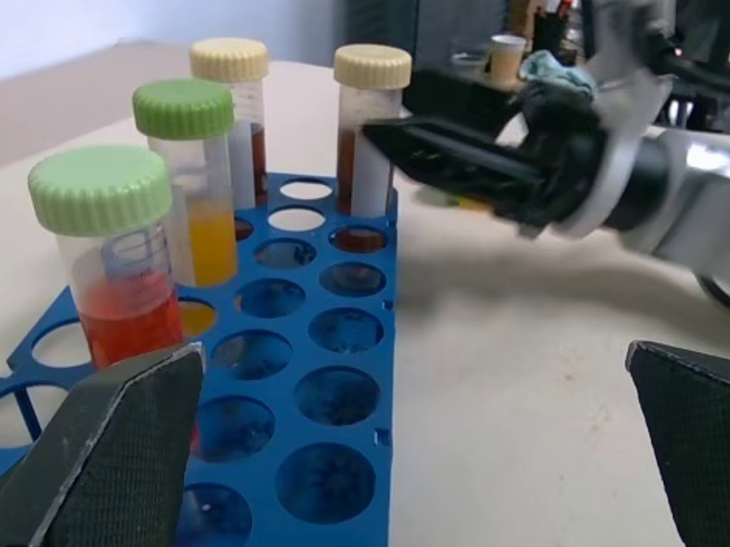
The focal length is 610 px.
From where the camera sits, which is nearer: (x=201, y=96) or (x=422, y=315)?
(x=201, y=96)

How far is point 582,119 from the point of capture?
27.1cm

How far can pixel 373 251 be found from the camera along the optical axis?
295mm

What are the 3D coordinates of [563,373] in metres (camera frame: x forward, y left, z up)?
(0.273, -0.089, -0.045)

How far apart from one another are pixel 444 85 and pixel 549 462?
0.19m

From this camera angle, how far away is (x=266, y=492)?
6.30 inches

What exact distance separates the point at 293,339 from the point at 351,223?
0.306ft

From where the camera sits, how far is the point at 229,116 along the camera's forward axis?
218 mm

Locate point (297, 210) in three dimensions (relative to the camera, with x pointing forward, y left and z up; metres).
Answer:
(0.324, 0.036, 0.033)

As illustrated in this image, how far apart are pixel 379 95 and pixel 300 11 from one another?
89.2 centimetres

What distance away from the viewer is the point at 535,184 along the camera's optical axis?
0.879ft

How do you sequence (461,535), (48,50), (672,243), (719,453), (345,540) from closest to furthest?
(719,453)
(345,540)
(461,535)
(672,243)
(48,50)

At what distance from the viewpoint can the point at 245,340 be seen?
8.74 inches

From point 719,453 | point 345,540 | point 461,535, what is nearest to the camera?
point 719,453

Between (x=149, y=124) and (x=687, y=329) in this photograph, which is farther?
(x=687, y=329)

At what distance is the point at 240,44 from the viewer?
0.918ft

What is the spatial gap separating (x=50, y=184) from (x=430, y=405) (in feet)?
0.54

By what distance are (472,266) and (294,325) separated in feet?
0.51

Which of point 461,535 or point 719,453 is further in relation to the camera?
point 461,535

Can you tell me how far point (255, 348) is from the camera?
223 millimetres

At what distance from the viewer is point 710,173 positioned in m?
0.27

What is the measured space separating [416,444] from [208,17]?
81.3 centimetres

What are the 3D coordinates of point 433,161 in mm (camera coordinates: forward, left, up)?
(267, -29, 48)
